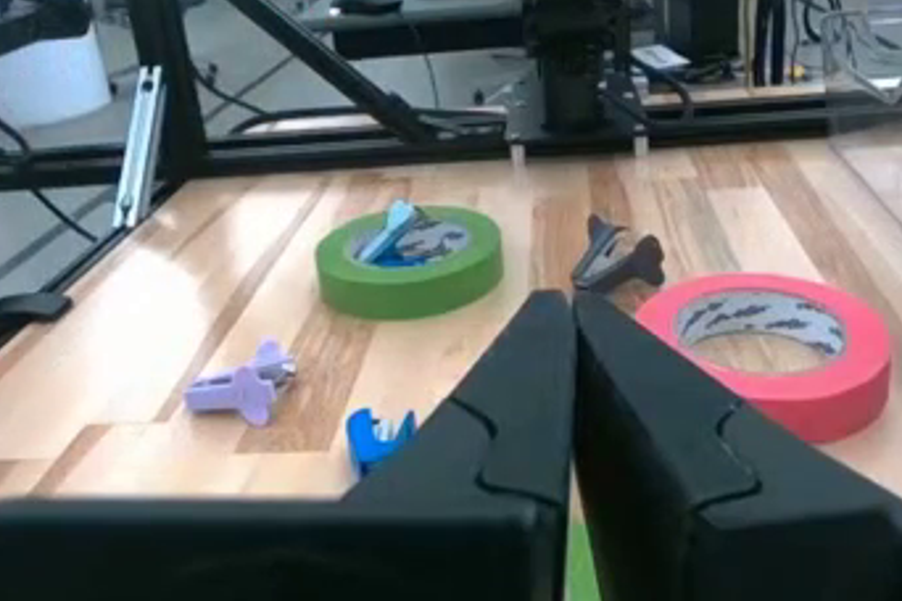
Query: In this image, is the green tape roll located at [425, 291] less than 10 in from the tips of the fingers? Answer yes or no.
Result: no
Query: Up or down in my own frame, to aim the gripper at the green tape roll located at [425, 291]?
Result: down
